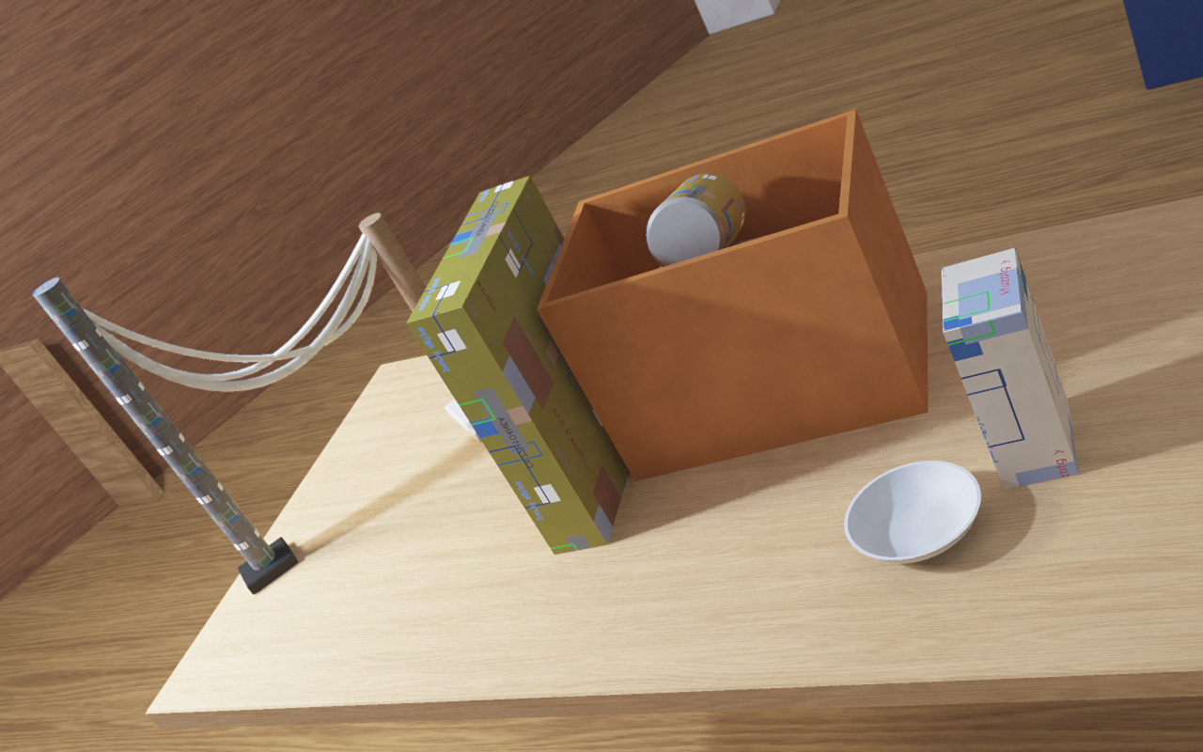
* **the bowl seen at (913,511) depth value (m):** 1.13
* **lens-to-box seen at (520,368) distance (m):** 1.21
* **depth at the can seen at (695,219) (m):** 1.21
